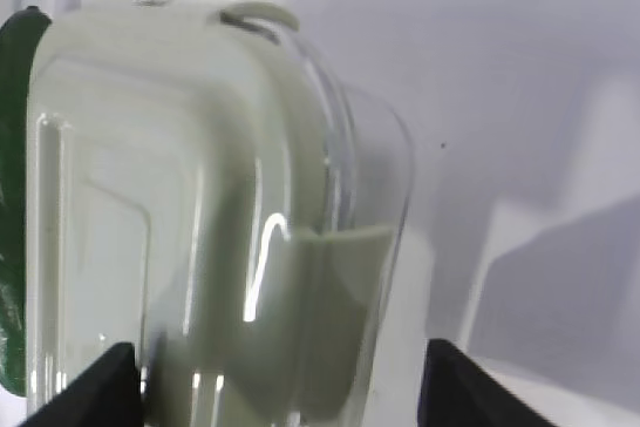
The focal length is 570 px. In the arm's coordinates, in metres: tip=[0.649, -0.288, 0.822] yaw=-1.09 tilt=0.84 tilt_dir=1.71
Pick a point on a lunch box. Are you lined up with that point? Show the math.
Lunch box: pixel (212, 270)
Where the gripper would land if it went straight down: (278, 380)
Error right in the picture ≈ 0.009 m (measured in the arm's xy plane; from this camera angle, the point appears left of the landing spot)
Error up in the picture ≈ 0.028 m
Picture right, in the arm's axes = (cos(yaw), sin(yaw)) = (cos(-1.09), sin(-1.09)) = (0.462, -0.887)
Picture up, in the arm's axes = (-sin(yaw), cos(yaw)) = (0.887, 0.462)
Move = error right × picture right + error up × picture up = 0.009 × (0.462, -0.887) + 0.028 × (0.887, 0.462) = (0.029, 0.005) m
New position = tip + move = (0.649, -0.288) + (0.029, 0.005) = (0.678, -0.283) m
Length of the move = √(0.029² + 0.005²) = 0.029 m
Lined up (within 0.02 m)? 0.029 ≥ 0.02, so no
